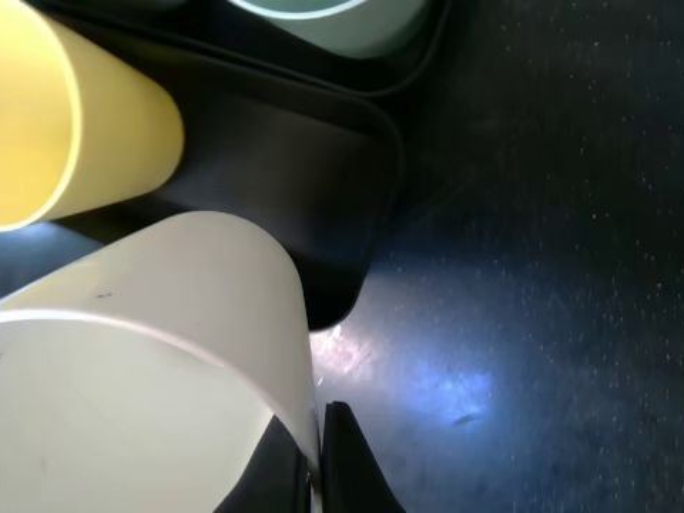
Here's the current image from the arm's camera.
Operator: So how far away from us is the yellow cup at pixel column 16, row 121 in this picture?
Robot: About 17.1 centimeters
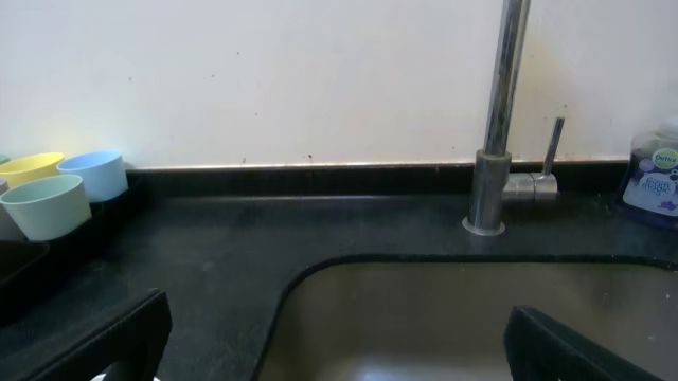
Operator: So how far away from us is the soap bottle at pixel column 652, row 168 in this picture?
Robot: About 40.0 centimeters
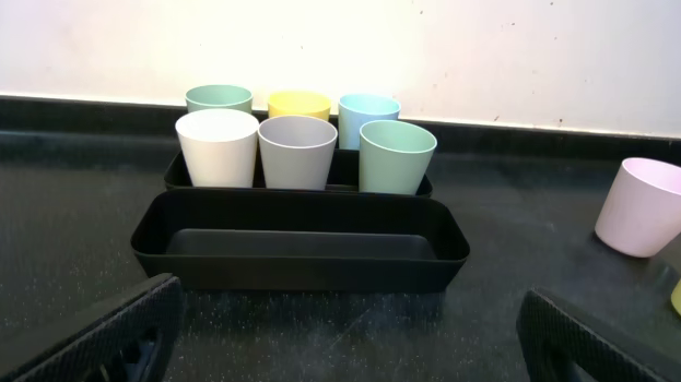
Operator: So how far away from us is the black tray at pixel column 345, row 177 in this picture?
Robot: About 43.6 centimeters
